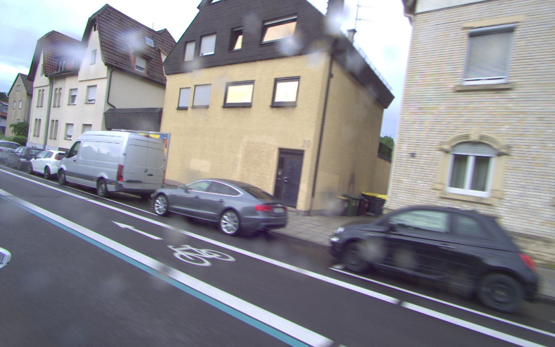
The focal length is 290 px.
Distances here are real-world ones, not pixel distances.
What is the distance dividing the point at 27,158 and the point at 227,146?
505 inches

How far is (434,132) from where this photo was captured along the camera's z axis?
943 centimetres

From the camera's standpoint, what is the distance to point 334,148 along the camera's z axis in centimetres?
1359

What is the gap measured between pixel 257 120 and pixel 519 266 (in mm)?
11151

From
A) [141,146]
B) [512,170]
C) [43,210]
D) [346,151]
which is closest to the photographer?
[43,210]

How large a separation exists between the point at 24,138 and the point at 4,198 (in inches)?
1478

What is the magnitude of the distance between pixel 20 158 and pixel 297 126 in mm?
17150

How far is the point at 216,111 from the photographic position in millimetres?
15390

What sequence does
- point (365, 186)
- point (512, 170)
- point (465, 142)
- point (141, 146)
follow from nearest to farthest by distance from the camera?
point (512, 170) < point (465, 142) < point (141, 146) < point (365, 186)

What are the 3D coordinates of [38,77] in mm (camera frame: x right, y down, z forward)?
(-27097, -11198, 32106)

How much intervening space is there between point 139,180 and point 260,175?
16.7 feet

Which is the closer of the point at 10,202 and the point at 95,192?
the point at 10,202

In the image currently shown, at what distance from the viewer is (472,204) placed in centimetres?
874

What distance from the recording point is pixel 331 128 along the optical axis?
1310 cm

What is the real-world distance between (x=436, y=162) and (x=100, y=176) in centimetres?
1216

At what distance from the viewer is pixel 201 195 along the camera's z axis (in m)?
8.12

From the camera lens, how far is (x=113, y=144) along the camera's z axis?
35.8 ft

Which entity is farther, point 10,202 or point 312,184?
point 312,184

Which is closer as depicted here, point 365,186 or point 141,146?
point 141,146

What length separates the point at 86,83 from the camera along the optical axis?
24805 mm

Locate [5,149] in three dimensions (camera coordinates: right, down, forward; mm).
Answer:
(-19371, -2147, 20248)

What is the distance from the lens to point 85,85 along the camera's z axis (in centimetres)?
2483

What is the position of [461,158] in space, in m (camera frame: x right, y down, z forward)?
(6.04, -0.72, 9.45)
